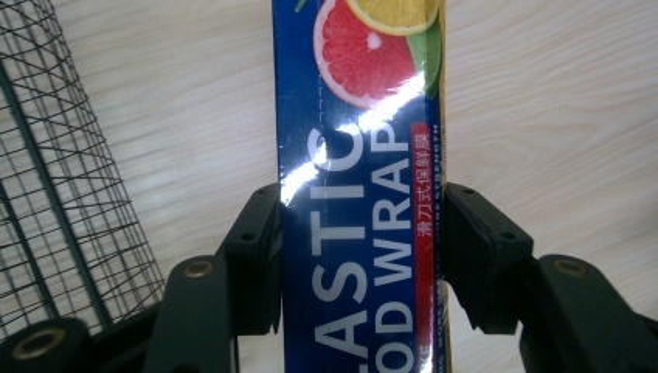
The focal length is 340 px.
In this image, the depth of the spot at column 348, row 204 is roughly 0.084 metres.
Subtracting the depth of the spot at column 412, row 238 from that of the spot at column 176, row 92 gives 0.158 metres.
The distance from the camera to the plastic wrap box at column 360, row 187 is 0.084 metres.
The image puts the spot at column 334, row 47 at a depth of 0.084 metres.
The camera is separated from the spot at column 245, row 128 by 0.249 metres.
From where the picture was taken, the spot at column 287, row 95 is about 0.085 metres away.
